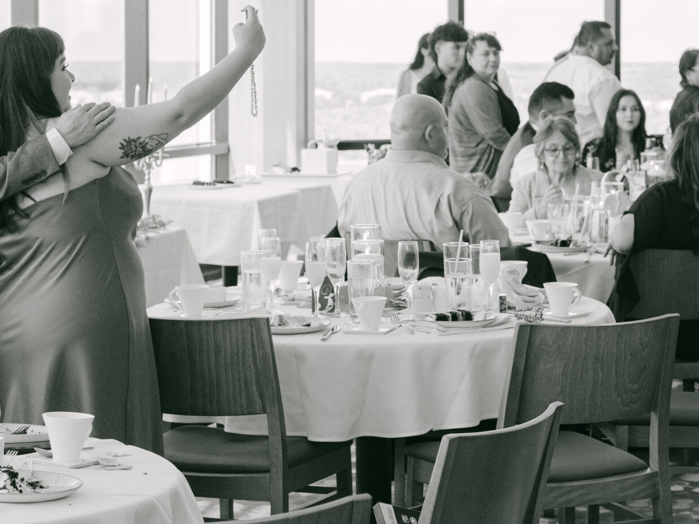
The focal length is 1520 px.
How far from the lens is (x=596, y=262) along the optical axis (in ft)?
18.4

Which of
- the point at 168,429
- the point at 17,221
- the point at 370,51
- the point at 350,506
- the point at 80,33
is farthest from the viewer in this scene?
the point at 370,51

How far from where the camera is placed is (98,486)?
2.62m

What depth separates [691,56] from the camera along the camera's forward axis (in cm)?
841

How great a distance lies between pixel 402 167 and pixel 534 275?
609mm

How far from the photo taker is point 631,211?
5.15 metres

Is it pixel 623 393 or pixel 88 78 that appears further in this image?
pixel 88 78

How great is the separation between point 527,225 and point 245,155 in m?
5.54

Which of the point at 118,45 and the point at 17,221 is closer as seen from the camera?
the point at 17,221

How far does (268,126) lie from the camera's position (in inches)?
457

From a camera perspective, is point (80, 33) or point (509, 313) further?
point (80, 33)

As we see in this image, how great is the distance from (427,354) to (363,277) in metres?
0.41

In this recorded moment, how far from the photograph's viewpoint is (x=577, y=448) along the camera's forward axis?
4.03 m

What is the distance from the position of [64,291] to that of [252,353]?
1.55ft

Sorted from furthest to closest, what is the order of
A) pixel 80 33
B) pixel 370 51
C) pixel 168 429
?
pixel 370 51 → pixel 80 33 → pixel 168 429

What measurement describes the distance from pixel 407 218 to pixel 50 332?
6.25 feet

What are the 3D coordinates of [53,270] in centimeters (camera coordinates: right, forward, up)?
(-70, 362, -2)

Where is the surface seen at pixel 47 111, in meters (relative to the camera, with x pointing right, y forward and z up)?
(-0.73, 3.68, 0.36)

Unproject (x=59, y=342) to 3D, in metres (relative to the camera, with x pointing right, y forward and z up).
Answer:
(-0.68, 3.62, -0.19)

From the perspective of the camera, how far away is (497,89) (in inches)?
343

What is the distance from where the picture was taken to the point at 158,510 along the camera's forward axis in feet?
8.42

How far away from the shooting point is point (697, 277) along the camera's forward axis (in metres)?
4.99

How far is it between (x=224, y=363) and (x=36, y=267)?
509 mm
